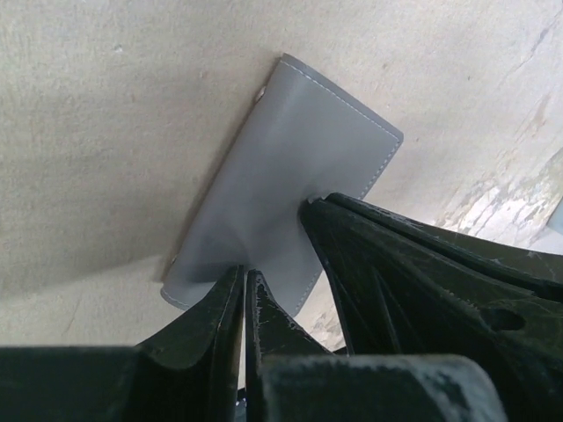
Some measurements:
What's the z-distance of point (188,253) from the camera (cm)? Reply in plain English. Point (188,253) has a depth from the camera of 15.0 cm.
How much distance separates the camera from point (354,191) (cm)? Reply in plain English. Measured from the camera, point (354,191) is 17.3 cm away.
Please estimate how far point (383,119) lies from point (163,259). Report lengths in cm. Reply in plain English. A straight line from point (383,119) to point (163,259) would be 11.4 cm long.
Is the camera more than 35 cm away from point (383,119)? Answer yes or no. no
